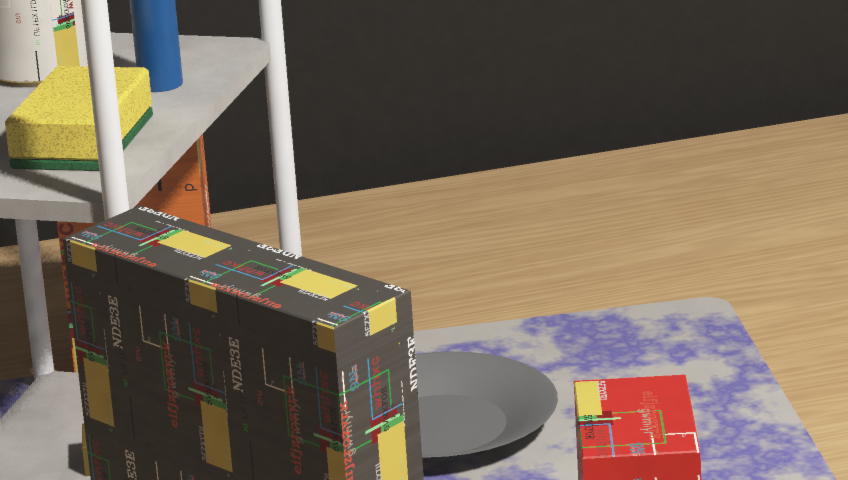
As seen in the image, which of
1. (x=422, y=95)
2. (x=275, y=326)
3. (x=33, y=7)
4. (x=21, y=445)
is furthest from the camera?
(x=422, y=95)

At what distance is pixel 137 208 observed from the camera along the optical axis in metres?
1.609

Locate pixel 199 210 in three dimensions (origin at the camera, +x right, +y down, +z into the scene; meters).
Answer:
(-0.151, -0.020, 2.066)

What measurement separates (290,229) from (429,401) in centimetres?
15.1

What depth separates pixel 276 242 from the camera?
7.598 ft

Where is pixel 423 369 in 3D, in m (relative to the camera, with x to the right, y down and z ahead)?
(0.000, 0.087, 2.059)

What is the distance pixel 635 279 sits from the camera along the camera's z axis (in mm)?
2212

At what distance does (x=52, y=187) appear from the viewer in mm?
1738

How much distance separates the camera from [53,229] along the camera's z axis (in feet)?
7.845

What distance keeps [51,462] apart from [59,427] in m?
0.050

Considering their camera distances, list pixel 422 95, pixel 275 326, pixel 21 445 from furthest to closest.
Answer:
1. pixel 422 95
2. pixel 21 445
3. pixel 275 326

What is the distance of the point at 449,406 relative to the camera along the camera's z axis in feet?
6.653

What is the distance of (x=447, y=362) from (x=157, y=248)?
20.95 inches

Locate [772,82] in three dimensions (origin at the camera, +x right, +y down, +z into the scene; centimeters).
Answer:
(28.5, -12.9, 251.1)

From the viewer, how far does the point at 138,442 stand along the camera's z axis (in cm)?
159.2

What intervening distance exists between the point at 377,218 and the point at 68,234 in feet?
1.131

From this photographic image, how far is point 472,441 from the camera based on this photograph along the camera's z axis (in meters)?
1.979

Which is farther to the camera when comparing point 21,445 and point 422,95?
point 422,95

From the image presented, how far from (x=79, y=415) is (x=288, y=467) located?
54.1 cm

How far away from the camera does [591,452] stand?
1.595 meters

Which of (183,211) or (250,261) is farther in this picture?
(183,211)

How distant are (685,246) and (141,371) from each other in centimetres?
77.2

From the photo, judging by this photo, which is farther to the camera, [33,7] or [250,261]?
[33,7]
